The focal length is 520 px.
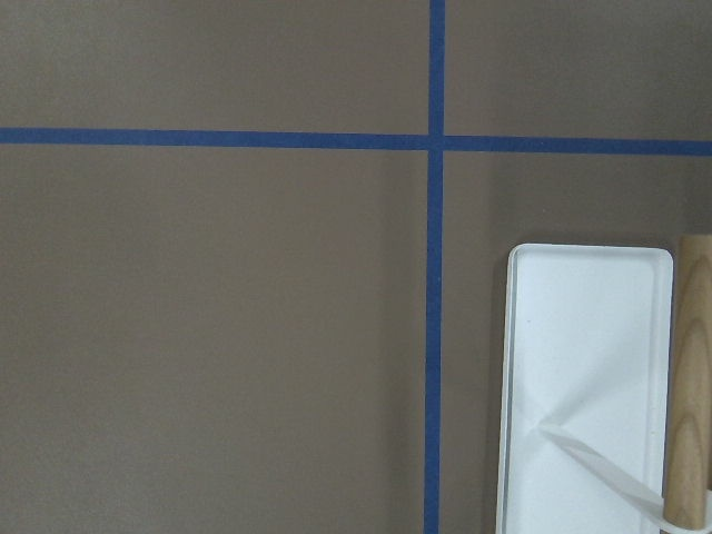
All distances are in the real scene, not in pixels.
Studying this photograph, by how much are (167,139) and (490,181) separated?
0.690ft

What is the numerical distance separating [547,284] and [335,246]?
0.463 feet

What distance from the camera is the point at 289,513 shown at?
0.337 m

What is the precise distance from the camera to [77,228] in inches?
13.02

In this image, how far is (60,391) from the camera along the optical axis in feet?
1.088

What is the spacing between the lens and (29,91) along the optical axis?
0.329 m

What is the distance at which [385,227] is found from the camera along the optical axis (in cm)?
33.7

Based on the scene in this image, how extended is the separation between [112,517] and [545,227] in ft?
1.113

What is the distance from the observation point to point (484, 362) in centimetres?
34.0

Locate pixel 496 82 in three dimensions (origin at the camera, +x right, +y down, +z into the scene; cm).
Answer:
(9.1, -12.2, 33.8)

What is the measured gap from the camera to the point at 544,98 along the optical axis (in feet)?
1.112

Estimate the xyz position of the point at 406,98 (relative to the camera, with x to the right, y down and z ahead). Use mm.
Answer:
(32, -111, 336)

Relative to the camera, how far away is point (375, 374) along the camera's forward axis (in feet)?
1.108

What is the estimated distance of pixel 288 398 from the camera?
336 mm

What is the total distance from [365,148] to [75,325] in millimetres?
219

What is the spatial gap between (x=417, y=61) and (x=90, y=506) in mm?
358

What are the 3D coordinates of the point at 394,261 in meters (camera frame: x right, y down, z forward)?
(0.025, -0.005, 0.337)

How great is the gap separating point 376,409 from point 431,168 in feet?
0.530
